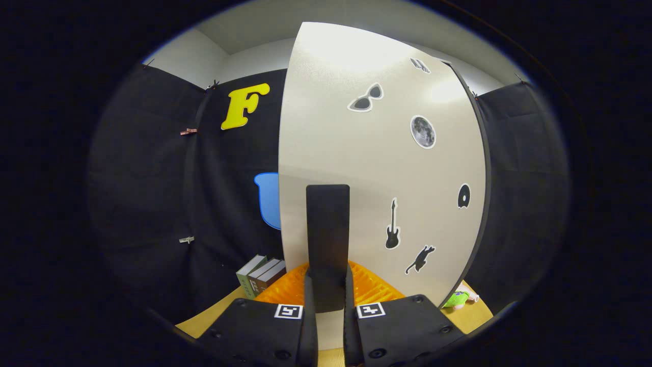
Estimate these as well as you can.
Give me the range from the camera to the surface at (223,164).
23.8 in
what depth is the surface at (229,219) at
23.2 in
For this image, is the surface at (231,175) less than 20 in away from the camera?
nope
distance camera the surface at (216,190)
23.0 in
